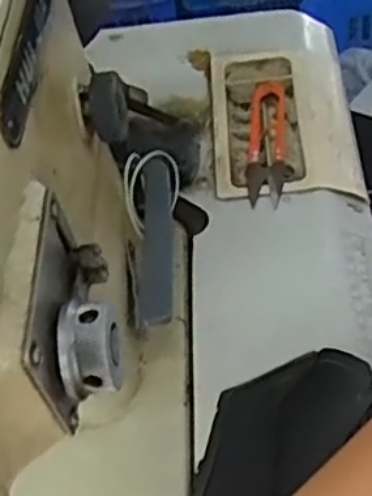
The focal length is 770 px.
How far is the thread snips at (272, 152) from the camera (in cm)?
54.4
